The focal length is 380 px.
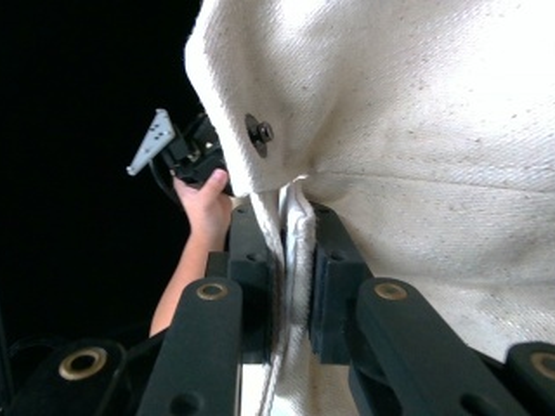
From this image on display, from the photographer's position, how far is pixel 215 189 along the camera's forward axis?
0.478 metres

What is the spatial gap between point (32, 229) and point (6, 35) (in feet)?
1.708

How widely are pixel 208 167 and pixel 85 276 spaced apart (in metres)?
0.904

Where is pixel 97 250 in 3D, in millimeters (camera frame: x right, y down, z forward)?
(-565, 134, 1143)

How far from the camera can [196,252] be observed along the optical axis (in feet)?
1.659

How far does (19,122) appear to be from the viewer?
0.949 m

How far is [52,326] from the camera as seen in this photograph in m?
1.147

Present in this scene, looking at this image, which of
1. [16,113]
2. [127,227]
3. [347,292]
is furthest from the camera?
[127,227]

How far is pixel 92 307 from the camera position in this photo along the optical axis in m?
1.195

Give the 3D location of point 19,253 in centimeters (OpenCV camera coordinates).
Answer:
(-75.6, 13.5, 104.4)

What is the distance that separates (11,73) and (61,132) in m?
0.183

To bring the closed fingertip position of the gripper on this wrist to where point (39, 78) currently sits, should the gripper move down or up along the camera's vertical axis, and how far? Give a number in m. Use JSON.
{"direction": "up", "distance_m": 0.348}

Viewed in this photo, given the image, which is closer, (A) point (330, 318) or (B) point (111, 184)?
(A) point (330, 318)

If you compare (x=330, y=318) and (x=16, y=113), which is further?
(x=16, y=113)

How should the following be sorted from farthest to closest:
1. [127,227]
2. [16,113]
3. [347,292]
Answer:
1. [127,227]
2. [16,113]
3. [347,292]

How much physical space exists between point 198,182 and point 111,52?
0.739 meters

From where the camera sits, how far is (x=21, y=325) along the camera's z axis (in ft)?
3.608

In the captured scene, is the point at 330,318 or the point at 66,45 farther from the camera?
the point at 66,45

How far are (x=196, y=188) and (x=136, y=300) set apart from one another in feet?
3.066

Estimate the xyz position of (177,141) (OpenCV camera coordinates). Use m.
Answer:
(-0.124, -0.083, 0.460)

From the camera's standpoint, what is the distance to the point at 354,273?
0.264 feet

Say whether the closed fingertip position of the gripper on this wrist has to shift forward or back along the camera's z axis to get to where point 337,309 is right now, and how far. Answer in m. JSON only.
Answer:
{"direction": "back", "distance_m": 0.031}

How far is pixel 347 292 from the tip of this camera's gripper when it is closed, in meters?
0.037

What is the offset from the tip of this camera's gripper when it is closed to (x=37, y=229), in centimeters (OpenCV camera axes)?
(-70.2, 5.7, 93.2)

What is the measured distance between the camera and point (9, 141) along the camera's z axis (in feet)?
3.124

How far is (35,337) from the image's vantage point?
3.698ft

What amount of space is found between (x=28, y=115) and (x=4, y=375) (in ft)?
2.675
